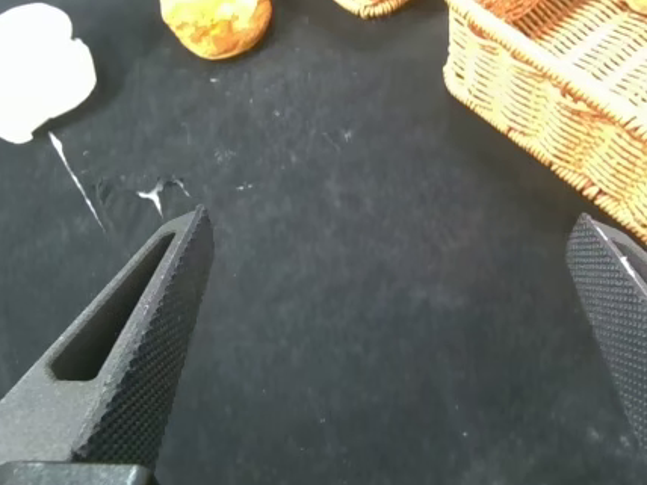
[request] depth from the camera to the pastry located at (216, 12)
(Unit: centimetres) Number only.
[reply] 34.6
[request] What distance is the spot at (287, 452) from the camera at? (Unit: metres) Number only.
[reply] 0.235
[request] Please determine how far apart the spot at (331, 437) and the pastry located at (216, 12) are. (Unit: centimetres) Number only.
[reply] 28.6
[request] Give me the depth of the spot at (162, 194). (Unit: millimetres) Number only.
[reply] 326
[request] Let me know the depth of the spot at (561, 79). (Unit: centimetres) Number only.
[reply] 21.9
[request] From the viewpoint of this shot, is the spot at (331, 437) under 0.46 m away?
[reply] yes
